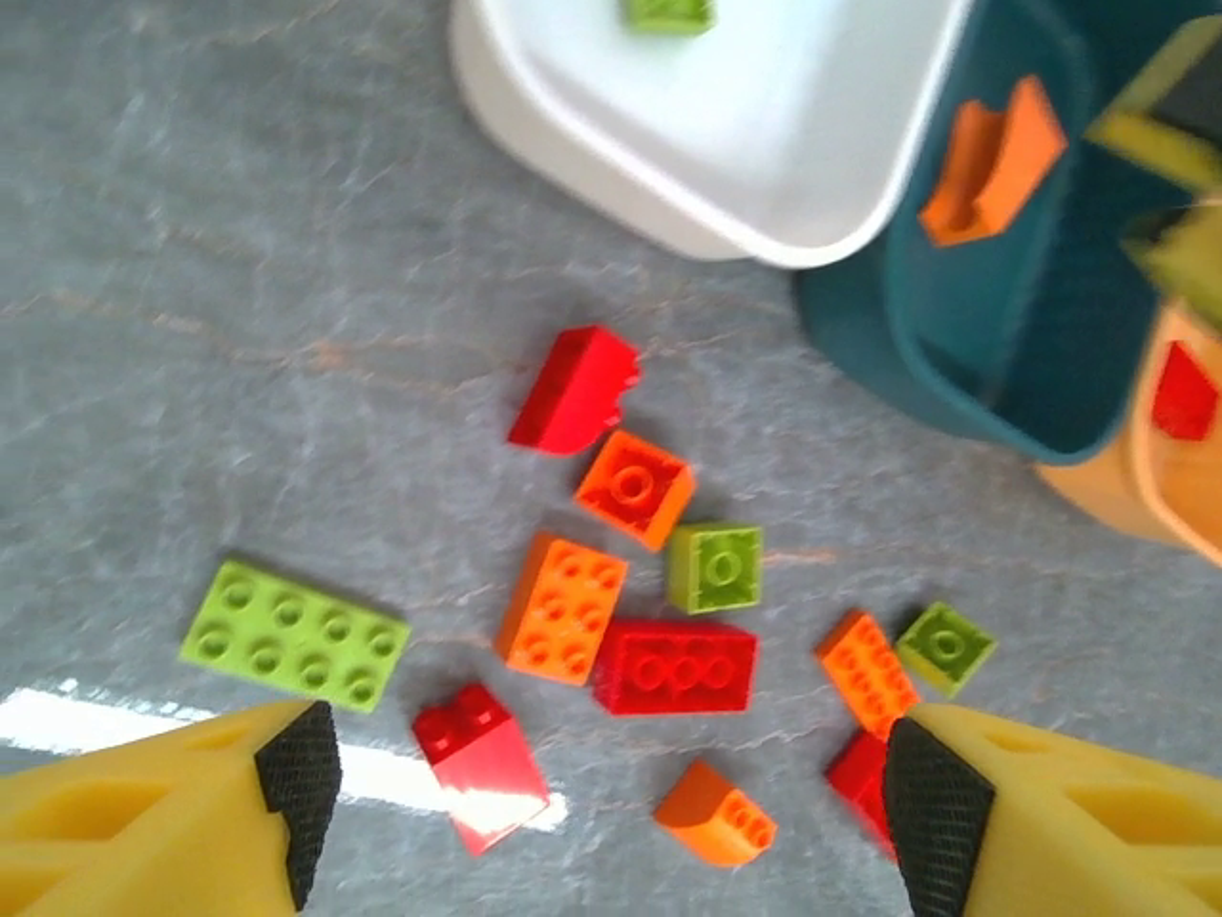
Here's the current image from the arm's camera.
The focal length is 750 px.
To give the large orange lego at pixel 569,583 more sideways clearance from the lime green lego at pixel 264,629, which way should the large orange lego at pixel 569,583 be slid in the image, right or left?
=> Right
If the arms must not cross, with one working from the image's left and the other from its right, which object goes to the right arm, the lime green lego at pixel 264,629 or the red lego at pixel 472,744?
=> The red lego
If a loop walks image rows from top to bottom, which of the red lego at pixel 472,744 or the large orange lego at pixel 569,583 does it hit last?
=> The red lego
